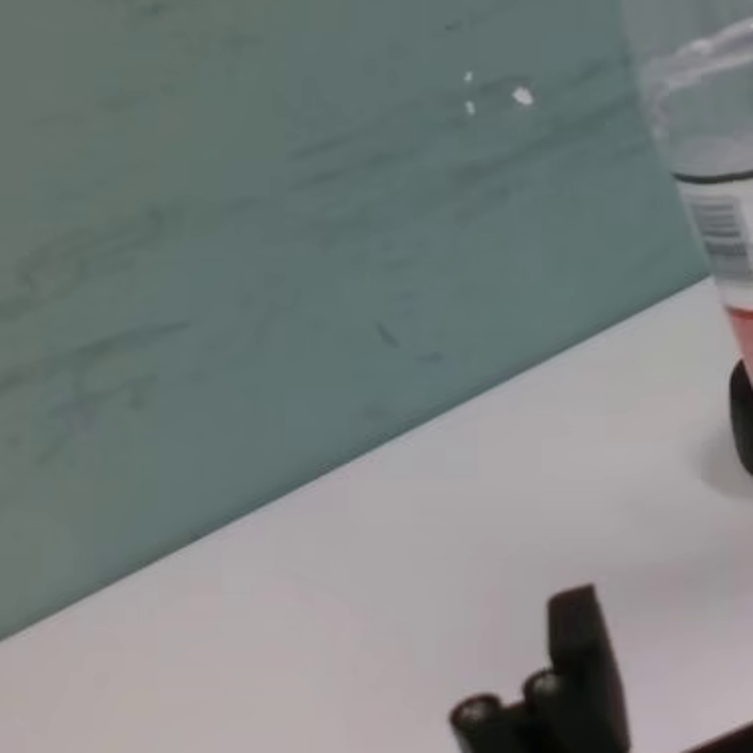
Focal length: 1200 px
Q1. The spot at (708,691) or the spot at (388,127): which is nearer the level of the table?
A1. the spot at (708,691)

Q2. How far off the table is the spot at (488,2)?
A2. 16.7 centimetres

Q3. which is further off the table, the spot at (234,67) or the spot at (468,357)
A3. the spot at (234,67)

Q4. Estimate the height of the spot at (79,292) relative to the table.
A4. 12.2 centimetres

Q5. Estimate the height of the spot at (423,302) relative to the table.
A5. 5.3 centimetres

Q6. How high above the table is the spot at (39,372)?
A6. 9.8 centimetres

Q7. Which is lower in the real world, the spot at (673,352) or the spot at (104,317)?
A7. the spot at (673,352)

